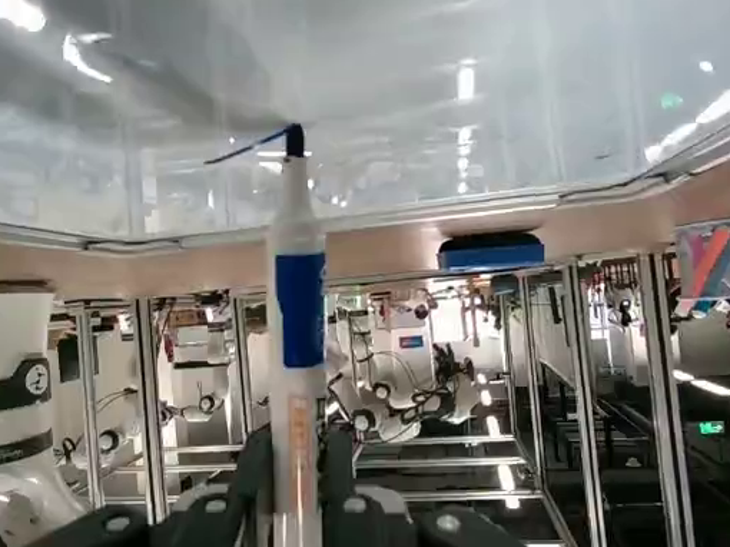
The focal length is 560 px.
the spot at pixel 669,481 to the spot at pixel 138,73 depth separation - 101.4cm
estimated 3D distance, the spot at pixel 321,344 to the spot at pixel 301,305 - 1.1cm
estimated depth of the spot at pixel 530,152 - 19.6cm
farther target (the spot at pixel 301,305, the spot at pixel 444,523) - The spot at pixel 301,305
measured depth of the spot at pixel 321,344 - 13.3cm
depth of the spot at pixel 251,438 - 14.1cm
